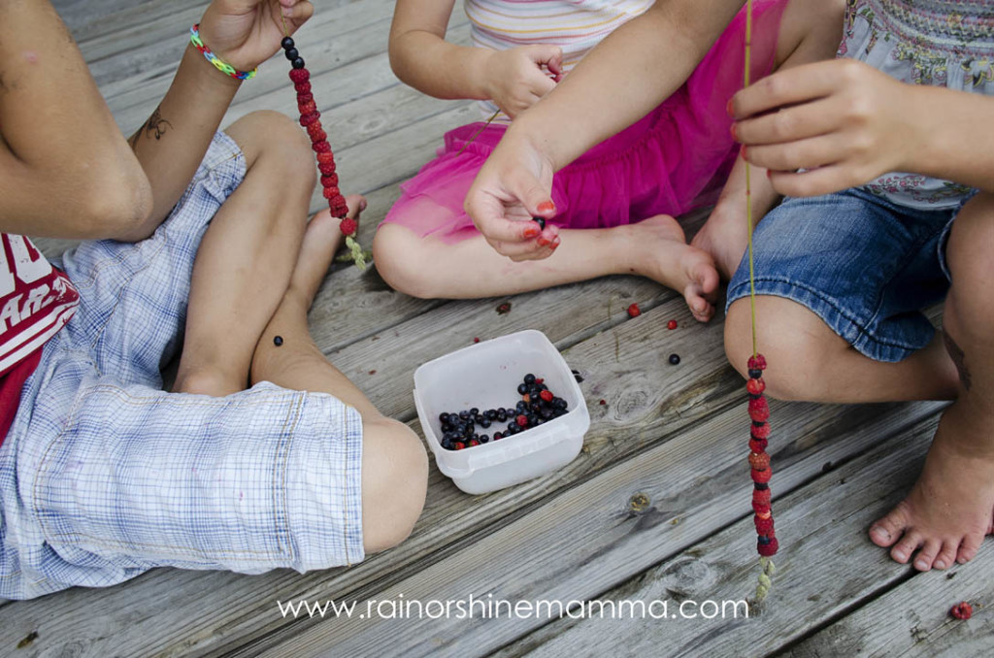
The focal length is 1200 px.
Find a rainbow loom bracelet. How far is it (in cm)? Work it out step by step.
Pixel: (215, 58)
Edges: (190, 35), (250, 79)
Size in the image = sqrt((250 - 190)^2 + (79 - 35)^2) = 74 px
True size ≈ 5.8 cm
Depth = focal length * true size / size in the image = 1200 * 5.8 / 74 = 94.1 cm
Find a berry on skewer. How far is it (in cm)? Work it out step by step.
Pixel: (322, 149)
Edges: (286, 38), (360, 269)
Size in the image = sqrt((360 - 286)^2 + (269 - 38)^2) = 243 px
True size ≈ 19.0 cm
Depth = focal length * true size / size in the image = 1200 * 19.0 / 243 = 93.8 cm
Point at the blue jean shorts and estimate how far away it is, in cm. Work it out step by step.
Pixel: (855, 266)
Edges: (753, 243), (946, 290)
Size in the image = sqrt((946 - 753)^2 + (290 - 243)^2) = 199 px
True size ≈ 14.5 cm
Depth = focal length * true size / size in the image = 1200 * 14.5 / 199 = 87.4 cm
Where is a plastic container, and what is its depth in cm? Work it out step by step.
Pixel: (500, 389)
Edges: (414, 385), (583, 434)
Size in the image = sqrt((583 - 414)^2 + (434 - 385)^2) = 176 px
True size ≈ 13.7 cm
Depth = focal length * true size / size in the image = 1200 * 13.7 / 176 = 93.4 cm
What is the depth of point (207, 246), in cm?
101.5
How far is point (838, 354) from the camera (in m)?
0.861
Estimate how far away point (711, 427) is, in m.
0.926
